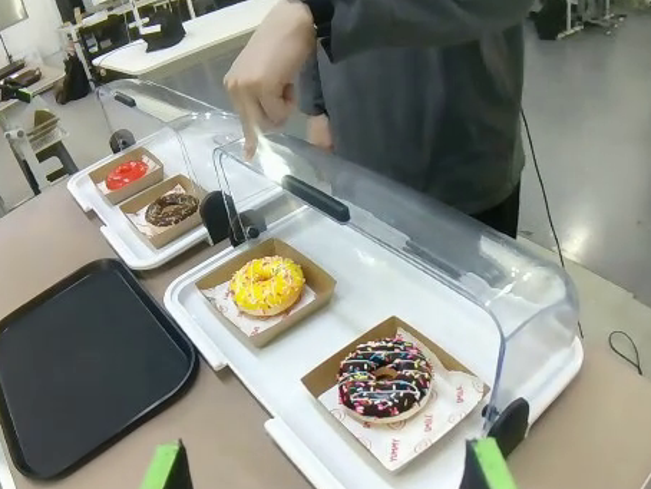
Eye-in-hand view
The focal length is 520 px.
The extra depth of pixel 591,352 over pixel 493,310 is 15.3 cm.
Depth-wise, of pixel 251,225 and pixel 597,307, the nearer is pixel 251,225.
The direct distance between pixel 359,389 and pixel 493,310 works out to 17.9 cm.
